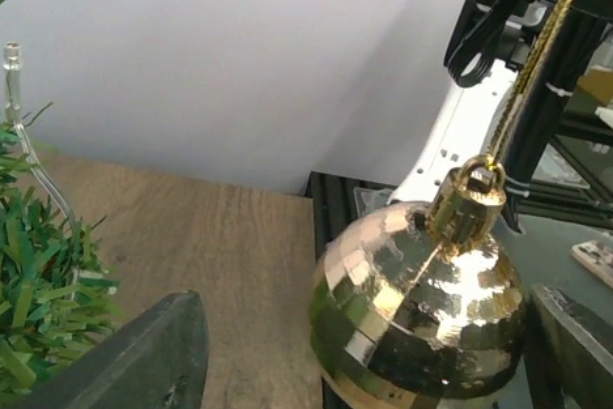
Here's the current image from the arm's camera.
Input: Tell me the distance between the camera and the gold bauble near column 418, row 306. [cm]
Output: 8.9
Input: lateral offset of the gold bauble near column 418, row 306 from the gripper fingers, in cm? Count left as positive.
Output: -0.9
